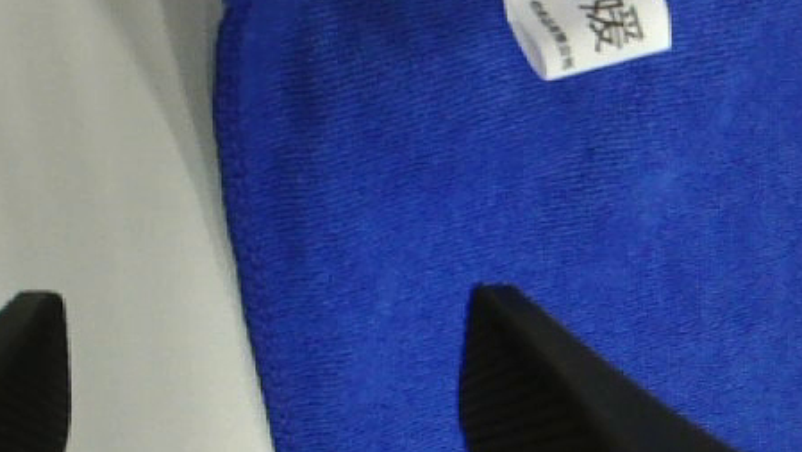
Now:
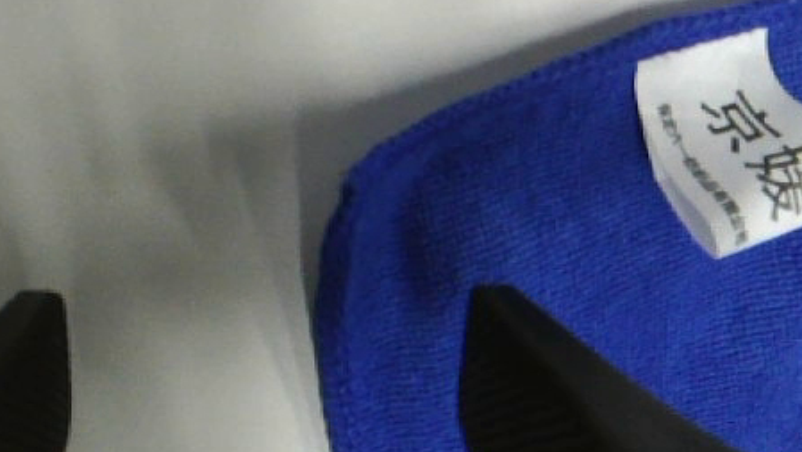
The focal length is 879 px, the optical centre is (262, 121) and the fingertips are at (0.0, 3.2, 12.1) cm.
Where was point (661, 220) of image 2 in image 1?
[519, 64]
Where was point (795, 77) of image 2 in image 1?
out of view
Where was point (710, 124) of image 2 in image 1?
out of view
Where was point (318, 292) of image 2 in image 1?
[215, 87]
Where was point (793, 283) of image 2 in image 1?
[635, 129]
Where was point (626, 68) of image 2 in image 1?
out of view
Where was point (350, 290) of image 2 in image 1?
[245, 94]
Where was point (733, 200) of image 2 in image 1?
[563, 33]
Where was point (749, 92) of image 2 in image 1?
out of view
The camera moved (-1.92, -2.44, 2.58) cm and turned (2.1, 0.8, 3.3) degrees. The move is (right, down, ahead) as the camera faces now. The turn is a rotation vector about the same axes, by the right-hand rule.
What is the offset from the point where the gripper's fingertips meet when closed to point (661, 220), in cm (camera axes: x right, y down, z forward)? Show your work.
Same point in image 1: (519, 64)
Lens distortion: small
Without the rotation = (519, 64) rotated by (-2.1, -0.8, -3.3) degrees = (502, 82)
Parallax in x = 502 − 661 = -159 px
Pixels from centre = 502 − 262 = 240 px
Depth = (focal length × move right − pixels from centre × move ahead) / parallax = (879 × (-1.92) − 240 × 2.58) / (-159) = (-1687.68 − 619.2) / (-159) = -2306.88 / (-159) = 14.5 cm
Right of the camera = (x − centre x) × depth / focal length = (661 − 262) × 14.5 / 879 = 6.6 cm
Down from the camera = (y − centre y) × depth / focal length = (220 − 121) × 14.5 / 879 = 1.6 cm
Offset = (right, down, depth) − fingertips = (6.6, 1.6, 14.5) − (0.0, 3.2, 12.1) = (6.6, -1.6, 2.4) cm
Between the fingers? no
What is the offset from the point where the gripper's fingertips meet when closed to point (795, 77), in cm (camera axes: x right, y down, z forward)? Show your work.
Same point in image 1: out of view, so can't triangulate
Depth by eye ≈ 14.3 cm
Right of the camera = (x − centre x) × depth / focal length = (795 − 262) × 14.3 / 879 = 8.7 cm
Down from the camera = (y − centre y) × depth / focal length = (77 − 121) × 14.3 / 879 = -0.7 cm
Offset = (right, down, depth) − fingertips = (8.7, -0.7, 14.3) − (0.0, 3.2, 12.1) = (8.7, -3.9, 2.2) cm
Between the fingers? no
